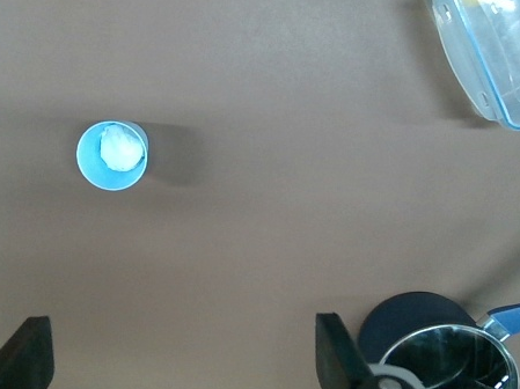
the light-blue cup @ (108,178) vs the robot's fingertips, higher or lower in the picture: Higher
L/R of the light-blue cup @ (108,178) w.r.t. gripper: Left
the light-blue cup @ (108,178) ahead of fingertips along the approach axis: 38.1 centimeters
